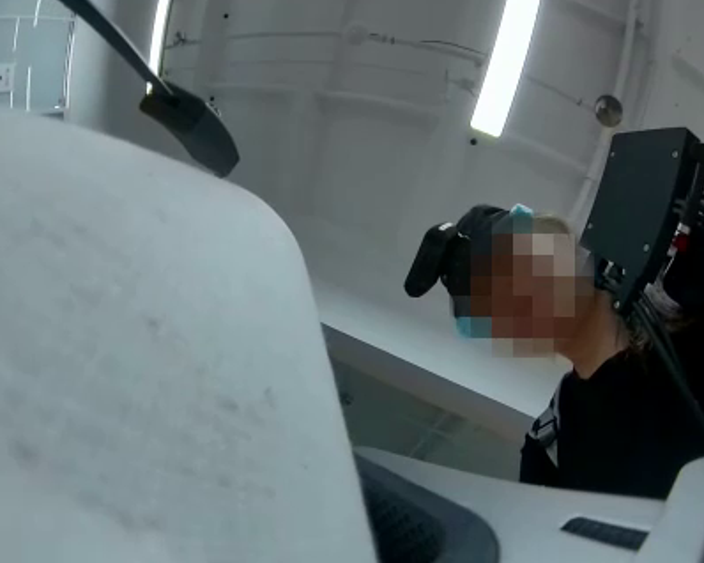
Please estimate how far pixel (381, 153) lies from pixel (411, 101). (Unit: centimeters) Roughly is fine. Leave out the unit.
50
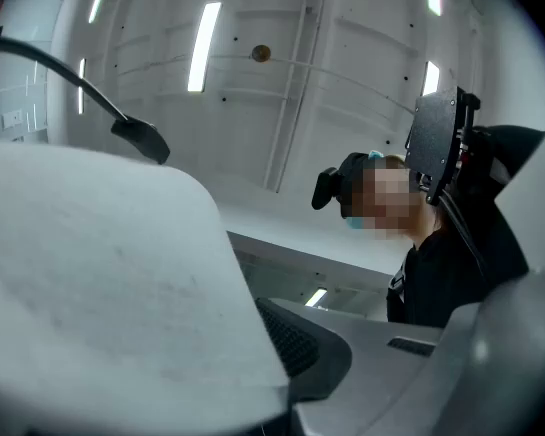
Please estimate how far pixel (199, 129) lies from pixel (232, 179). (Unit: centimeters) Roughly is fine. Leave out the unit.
102
